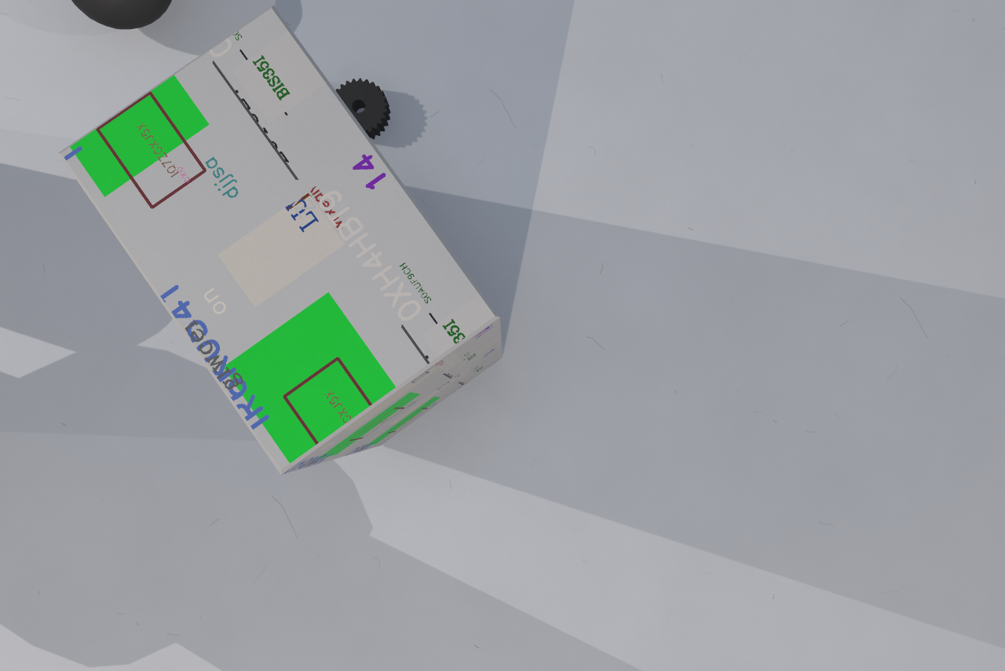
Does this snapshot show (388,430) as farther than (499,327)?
Yes

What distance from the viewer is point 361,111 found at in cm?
36.7

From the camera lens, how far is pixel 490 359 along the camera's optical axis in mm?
316

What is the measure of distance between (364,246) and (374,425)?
0.06 meters

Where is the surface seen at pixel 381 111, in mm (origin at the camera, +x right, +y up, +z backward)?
(-49, 91, -356)

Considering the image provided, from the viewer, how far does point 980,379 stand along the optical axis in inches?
14.03

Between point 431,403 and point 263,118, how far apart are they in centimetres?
14.4

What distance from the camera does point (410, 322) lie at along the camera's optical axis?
19.9 cm

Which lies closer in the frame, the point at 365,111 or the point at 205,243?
the point at 205,243

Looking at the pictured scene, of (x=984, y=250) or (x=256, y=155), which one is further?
(x=984, y=250)

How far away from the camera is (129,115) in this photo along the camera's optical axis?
0.668 feet

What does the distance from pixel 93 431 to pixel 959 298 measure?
1.172 feet

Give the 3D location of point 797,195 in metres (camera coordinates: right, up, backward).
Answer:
(0.122, 0.058, -0.363)

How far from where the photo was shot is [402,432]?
355 mm

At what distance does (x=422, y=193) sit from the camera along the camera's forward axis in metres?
0.36

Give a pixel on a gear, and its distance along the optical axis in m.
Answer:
(368, 101), 0.356 m

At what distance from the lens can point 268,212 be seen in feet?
0.66

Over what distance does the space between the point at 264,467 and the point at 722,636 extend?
0.640ft
